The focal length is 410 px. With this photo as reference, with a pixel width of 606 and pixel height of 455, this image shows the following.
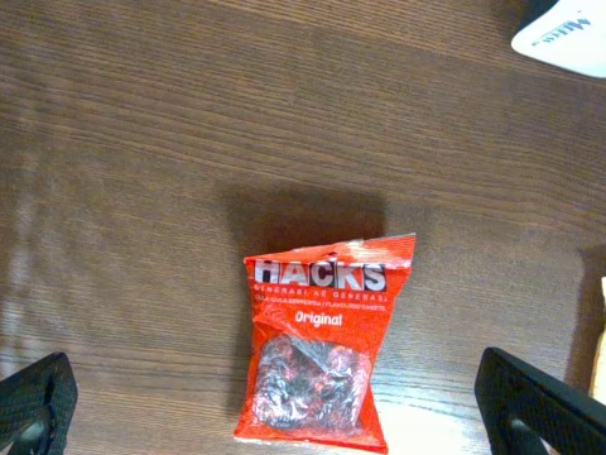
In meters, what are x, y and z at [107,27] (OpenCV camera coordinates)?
(-0.128, -0.131, 0.260)

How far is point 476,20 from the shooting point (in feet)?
0.96

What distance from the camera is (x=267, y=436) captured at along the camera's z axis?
28.8cm

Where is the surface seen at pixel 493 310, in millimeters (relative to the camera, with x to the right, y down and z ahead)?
(148, 65, 329)

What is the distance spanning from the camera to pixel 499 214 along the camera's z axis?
31.8 centimetres

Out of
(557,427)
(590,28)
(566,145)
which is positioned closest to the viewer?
(557,427)

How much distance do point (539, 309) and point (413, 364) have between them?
11.0 centimetres

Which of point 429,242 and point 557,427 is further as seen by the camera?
point 429,242

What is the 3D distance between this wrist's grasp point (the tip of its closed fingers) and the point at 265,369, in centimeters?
19.8

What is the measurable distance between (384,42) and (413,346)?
226 mm

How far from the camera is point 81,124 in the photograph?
0.27 metres

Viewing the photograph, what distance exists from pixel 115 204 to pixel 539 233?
316mm

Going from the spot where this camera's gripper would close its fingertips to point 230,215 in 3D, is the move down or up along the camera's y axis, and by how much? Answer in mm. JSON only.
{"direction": "up", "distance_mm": 42}

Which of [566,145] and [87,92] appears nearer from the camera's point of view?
[87,92]

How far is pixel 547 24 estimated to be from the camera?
0.848 feet

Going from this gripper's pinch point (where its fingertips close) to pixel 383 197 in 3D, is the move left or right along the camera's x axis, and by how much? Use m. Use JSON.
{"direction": "right", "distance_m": 0.064}

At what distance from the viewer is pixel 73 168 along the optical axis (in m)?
0.27

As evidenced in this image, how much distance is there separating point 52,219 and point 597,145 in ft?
1.32

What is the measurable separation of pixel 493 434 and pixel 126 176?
258 millimetres

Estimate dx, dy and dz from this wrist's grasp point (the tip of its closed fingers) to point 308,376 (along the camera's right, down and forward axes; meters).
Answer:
(0.010, 0.067, 0.183)

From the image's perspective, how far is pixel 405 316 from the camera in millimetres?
319

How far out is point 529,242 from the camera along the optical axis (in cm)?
32.5

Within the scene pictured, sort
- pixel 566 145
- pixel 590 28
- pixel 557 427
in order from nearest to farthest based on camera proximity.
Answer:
pixel 557 427, pixel 590 28, pixel 566 145

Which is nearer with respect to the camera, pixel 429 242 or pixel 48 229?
pixel 48 229

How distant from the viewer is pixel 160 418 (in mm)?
303

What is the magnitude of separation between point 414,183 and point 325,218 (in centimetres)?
7.1

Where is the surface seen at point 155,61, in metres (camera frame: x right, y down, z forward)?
(-0.098, -0.111, 0.267)
